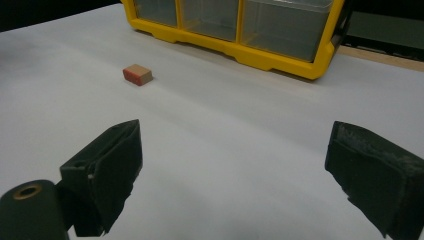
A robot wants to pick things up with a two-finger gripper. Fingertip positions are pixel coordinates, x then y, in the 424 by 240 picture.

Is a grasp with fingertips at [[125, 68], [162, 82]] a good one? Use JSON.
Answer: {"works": true}

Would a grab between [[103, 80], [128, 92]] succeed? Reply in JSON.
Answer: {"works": false, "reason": "misses"}

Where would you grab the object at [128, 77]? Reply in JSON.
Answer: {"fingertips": [[121, 86], [153, 69]]}

